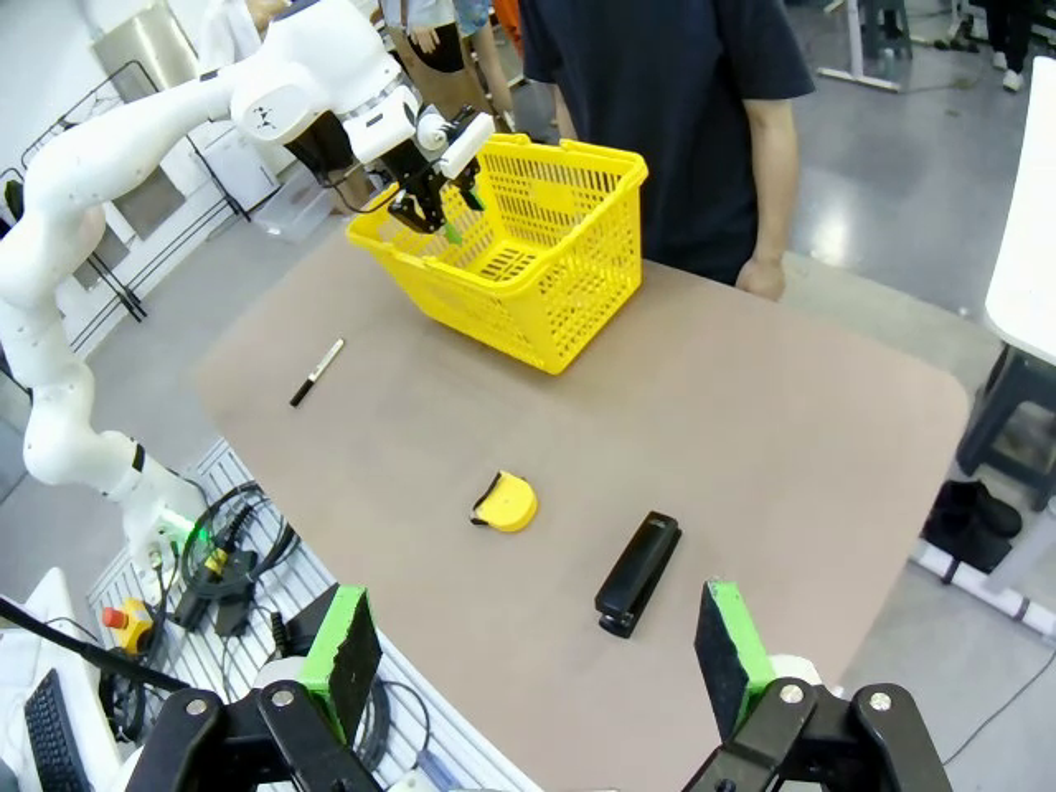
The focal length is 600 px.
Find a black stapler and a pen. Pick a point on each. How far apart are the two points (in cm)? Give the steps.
Black stapler: pixel (621, 601), depth ≈ 50.0 cm
Pen: pixel (327, 358), depth ≈ 91.8 cm
Gap across the image ≈ 47.3 cm
Depth gap = 91.8 − 50.0 = 41.8 cm
Straight-line distance = √(gap across the image² + depth gap²) = √(47.3² + 41.8²) = 63.1 cm
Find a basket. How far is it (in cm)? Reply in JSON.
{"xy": [545, 264], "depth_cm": 58.3}
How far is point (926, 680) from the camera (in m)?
1.040
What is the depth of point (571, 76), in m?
0.840
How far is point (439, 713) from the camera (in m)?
0.667
